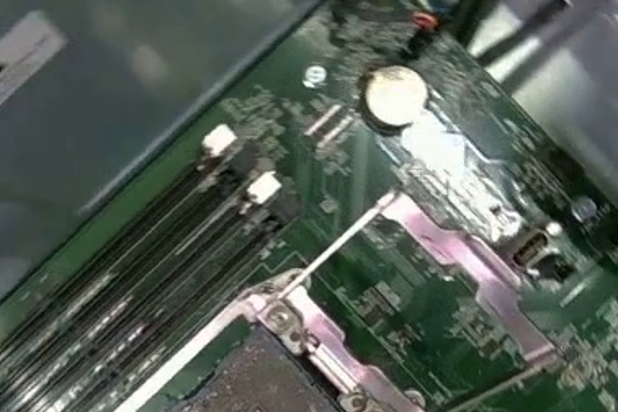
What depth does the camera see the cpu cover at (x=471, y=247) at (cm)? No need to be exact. Roughly 22 cm from the viewpoint.
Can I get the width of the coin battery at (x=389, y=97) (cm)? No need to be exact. Around 2 cm, I'd say.
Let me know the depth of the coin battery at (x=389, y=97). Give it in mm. It's about 213 mm away.
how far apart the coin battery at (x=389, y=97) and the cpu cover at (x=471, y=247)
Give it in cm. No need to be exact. 6 cm
